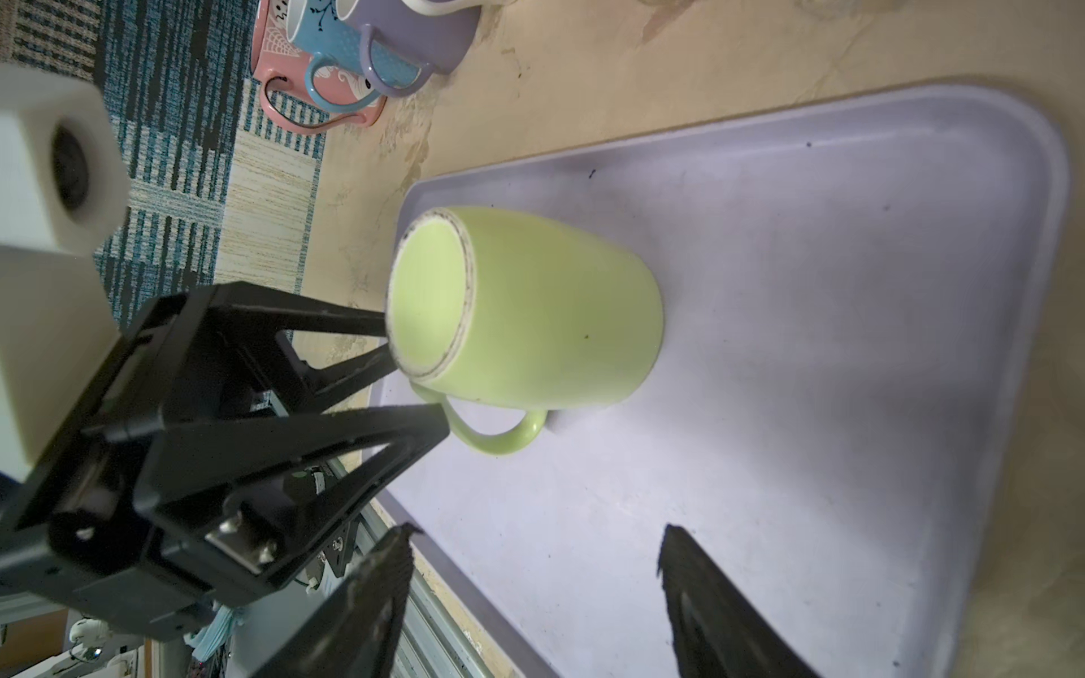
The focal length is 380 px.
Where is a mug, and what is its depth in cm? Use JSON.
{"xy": [525, 309], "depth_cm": 12.7}
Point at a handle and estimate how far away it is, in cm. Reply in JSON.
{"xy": [510, 441], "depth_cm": 20.2}
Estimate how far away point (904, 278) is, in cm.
12.4
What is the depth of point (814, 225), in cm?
14.2
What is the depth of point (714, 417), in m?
0.161
